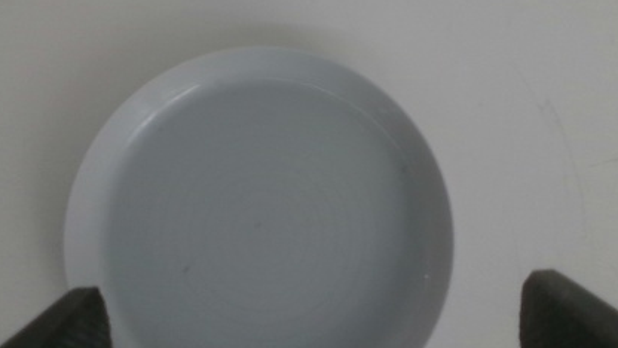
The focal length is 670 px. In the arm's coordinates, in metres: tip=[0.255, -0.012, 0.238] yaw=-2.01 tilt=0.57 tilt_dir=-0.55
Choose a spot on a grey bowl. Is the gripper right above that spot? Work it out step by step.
Grey bowl: pixel (260, 232)
Where the gripper would land: (282, 310)
Error right in the image ~ -0.010 m
Error up in the image ~ 0.037 m
Image right, in the arm's axes = (cos(yaw), sin(yaw)) = (cos(-2.01), sin(-2.01)) = (-0.425, -0.905)
Image up, in the arm's axes = (-sin(yaw), cos(yaw)) = (0.905, -0.425)
Move = error right * image right + error up * image up = -0.010 * (-0.425, -0.905) + 0.037 * (0.905, -0.425) = (0.038, -0.007) m
Goal = tip + move = (0.255, -0.012) + (0.038, -0.007) = (0.293, -0.019) m
Distance to move = sqrt(0.038**2 + (-0.007)**2) = 0.039 m
Lined up (within 0.02 m)? 0.039 >= 0.02, so no
